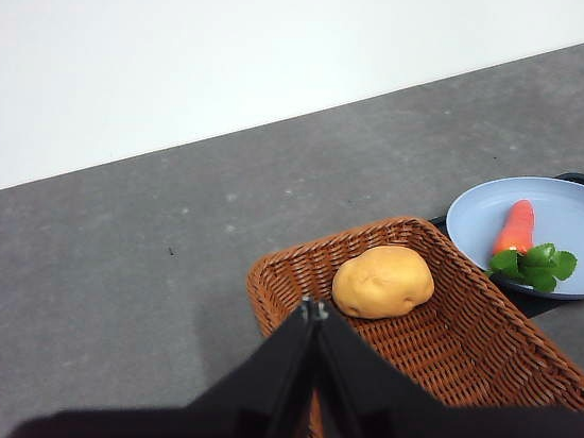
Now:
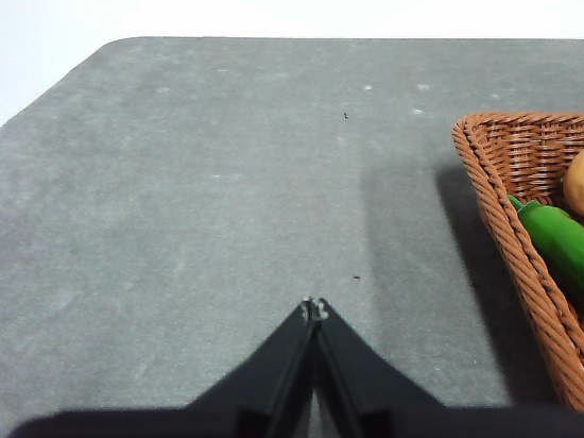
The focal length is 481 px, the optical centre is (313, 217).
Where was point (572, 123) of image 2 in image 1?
[330, 245]
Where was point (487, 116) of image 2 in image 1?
[270, 259]
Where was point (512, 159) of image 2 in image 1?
[299, 281]
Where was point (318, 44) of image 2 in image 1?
[131, 165]
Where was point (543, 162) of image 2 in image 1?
[320, 276]
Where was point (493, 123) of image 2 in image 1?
[276, 264]
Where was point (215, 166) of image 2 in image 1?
[64, 352]
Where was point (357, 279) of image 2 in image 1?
hidden
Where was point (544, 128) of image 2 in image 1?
[312, 254]
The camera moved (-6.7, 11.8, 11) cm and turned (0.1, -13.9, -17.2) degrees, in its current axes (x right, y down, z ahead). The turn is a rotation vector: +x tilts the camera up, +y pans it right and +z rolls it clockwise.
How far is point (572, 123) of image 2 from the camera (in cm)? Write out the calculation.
In image 1: (330, 245)
Lens distortion: small
With the camera's turn undone = (330, 245) rotated by (-0.1, 13.9, 17.2) degrees = (439, 269)
Shift in y = 269 - 123 = 146 px
Pixels from centre = 269 - 217 = 52 px
Depth = (focal length × move down - pixels from centre × move ahead) / shift = (481 × 11.8 - 52 × 11) / 146 = (5675.8 - 572) / 146 = 5103.8 / 146 = 35.0 cm
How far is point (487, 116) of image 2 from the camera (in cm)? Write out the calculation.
In image 1: (270, 259)
Lens distortion: small
With the camera's turn undone = (270, 259) rotated by (-0.1, 13.9, 17.2) degrees = (375, 263)
Shift in y = 263 - 116 = 147 px
Pixels from centre = 263 - 217 = 46 px
Depth = (focal length × move down - pixels from centre × move ahead) / shift = (481 × 11.8 - 46 × 11) / 147 = (5675.8 - 506) / 147 = 5169.8 / 147 = 35.2 cm
